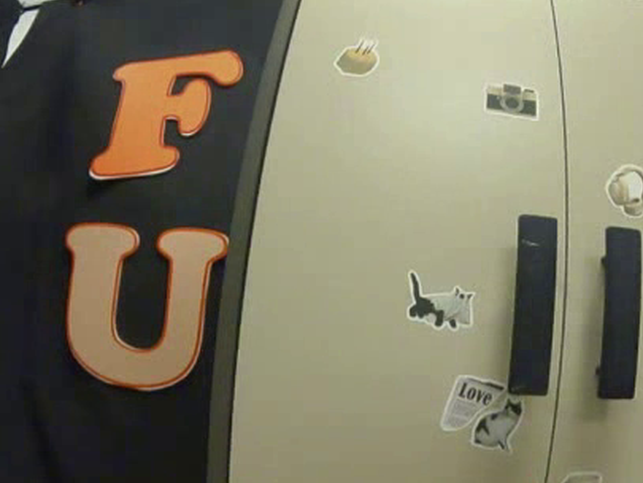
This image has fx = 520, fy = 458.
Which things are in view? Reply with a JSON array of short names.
["letter F", "letter U", "beige cabinet doors", "dark door handles", "cat stickers", "camera sticker", "other stickers"]

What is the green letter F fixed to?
The letter F is orange, not green, and it is on a dark surface.

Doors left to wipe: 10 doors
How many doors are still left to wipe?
There are 10 doors left to wipe.

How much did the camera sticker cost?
The photo can't show what the camera sticker cost.

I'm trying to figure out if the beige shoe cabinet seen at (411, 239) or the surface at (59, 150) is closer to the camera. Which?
The beige shoe cabinet seen at (411, 239)

